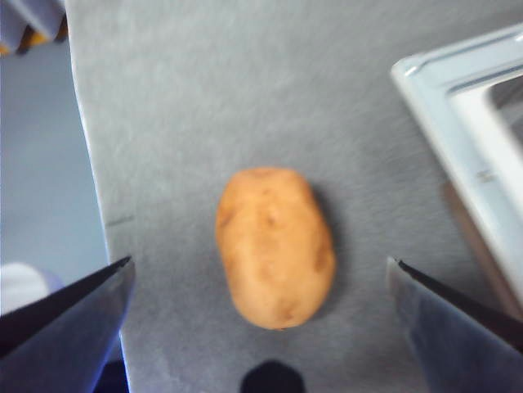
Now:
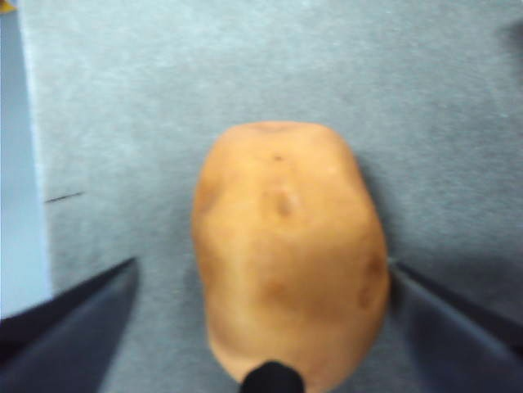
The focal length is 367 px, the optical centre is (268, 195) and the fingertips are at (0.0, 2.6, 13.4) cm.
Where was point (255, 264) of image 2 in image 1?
[256, 252]
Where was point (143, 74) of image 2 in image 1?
[170, 135]
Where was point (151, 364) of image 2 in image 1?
[188, 327]
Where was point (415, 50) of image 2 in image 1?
[351, 115]
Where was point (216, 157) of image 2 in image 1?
[230, 193]
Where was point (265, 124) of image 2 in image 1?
[257, 171]
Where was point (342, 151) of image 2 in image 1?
[302, 186]
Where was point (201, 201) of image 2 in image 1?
[221, 219]
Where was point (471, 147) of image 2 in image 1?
[387, 177]
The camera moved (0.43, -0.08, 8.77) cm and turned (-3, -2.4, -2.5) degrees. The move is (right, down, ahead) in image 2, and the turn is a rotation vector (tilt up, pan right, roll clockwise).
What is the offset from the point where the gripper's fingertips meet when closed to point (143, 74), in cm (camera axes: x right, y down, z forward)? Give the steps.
In image 1: (170, 135)
Lens distortion: small
Without the rotation = (170, 135) rotated by (3, 2.4, 2.5) degrees = (188, 112)
Shift in x = 188 - 143 = 45 px
Pixels from centre = 188 - 268 = -80 px
Depth = (focal length * move right - pixels from centre * move ahead) / shift = (367 * 0.43 - (-80) * 8.77) / 45 = (157.81 - (-701.6)) / 45 = 859.41 / 45 = 19.1 cm
Right of the camera = (x - centre x) * depth / focal length = (143 - 268) * 19.1 / 367 = -6.5 cm
Down from the camera = (y - centre y) * depth / focal length = (74 - 195) * 19.1 / 367 = -6.3 cm
Offset = (right, down, depth) - fingertips = (-6.5, -6.3, 19.1) - (0.0, 2.6, 13.4) = (-6.5, -8.9, 5.7) cm
Would closing now pinch that exact spot? no
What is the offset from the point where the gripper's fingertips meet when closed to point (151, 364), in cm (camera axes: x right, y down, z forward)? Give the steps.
In image 1: (188, 327)
Lens distortion: small
Without the rotation = (188, 327) rotated by (3, 2.4, 2.5) degrees = (200, 302)
Shift in y = 302 - 364 = -62 px
Pixels from centre = 302 - 195 = 107 px
Depth = (focal length * move down - pixels from centre * move ahead) / shift = (367 * (-0.08) - 107 * 8.77) / (-62) = (-29.36 - 938.39) / (-62) = -967.75 / (-62) = 15.6 cm
Right of the camera = (x - centre x) * depth / focal length = (151 - 268) * 15.6 / 367 = -5.0 cm
Down from the camera = (y - centre y) * depth / focal length = (364 - 195) * 15.6 / 367 = 7.2 cm
Offset = (right, down, depth) - fingertips = (-5.0, 7.2, 15.6) - (0.0, 2.6, 13.4) = (-5.0, 4.6, 2.2) cm
Would closing now pinch that exact spot? no
